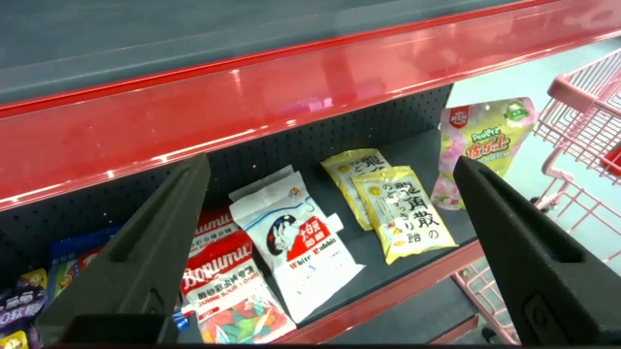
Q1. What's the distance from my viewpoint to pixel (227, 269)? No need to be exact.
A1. 19 inches

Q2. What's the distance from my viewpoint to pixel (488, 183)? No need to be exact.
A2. 4 inches

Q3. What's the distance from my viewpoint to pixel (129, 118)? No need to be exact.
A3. 6 inches

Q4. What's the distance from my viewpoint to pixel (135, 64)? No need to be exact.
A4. 6 inches

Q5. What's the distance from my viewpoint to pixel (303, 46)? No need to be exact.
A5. 6 inches

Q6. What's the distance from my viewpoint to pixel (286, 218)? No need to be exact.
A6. 21 inches

